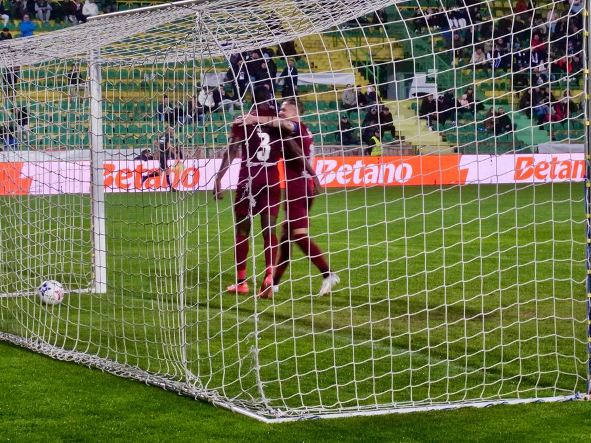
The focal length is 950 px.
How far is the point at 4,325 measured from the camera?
6.72 metres

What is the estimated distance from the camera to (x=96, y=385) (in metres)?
4.94

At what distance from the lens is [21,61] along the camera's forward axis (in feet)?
22.5

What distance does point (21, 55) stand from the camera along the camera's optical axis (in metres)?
6.81

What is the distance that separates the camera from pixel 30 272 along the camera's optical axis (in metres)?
7.68

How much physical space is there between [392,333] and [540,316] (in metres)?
1.38

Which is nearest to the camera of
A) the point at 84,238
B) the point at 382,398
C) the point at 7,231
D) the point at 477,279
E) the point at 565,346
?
the point at 382,398

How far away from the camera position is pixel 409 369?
5.05m

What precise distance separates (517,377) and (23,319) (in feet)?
12.0

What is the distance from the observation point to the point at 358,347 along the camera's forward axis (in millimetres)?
5778

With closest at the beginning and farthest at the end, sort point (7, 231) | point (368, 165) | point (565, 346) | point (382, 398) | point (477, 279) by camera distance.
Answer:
1. point (382, 398)
2. point (565, 346)
3. point (7, 231)
4. point (477, 279)
5. point (368, 165)

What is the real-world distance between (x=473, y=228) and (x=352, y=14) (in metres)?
7.46

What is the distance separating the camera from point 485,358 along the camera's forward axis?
17.1ft

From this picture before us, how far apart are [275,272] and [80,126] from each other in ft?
11.4

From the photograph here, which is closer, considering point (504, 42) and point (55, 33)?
point (55, 33)

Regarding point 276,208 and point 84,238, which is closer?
point 276,208

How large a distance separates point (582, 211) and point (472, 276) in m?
6.96

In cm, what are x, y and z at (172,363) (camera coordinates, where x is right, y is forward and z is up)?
(-66, 509, -76)

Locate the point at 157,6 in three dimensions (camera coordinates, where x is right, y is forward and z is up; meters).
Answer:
(-0.73, 5.00, 1.14)

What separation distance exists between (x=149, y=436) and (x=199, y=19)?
2.02m

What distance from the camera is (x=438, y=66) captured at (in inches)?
854

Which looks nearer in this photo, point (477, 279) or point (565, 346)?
point (565, 346)

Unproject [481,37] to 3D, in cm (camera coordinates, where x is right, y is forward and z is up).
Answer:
(399, 2050, 397)
